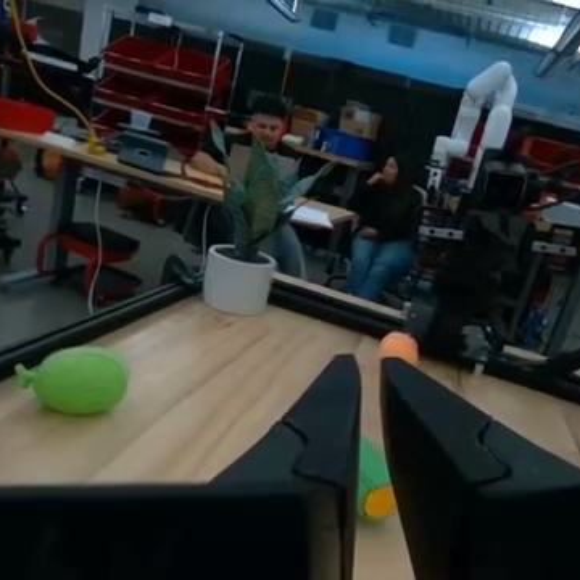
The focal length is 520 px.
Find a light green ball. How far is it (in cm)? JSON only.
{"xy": [79, 379], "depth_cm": 40.9}
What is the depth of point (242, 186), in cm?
68.7
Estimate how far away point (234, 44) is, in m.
4.78
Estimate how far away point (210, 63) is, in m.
4.75
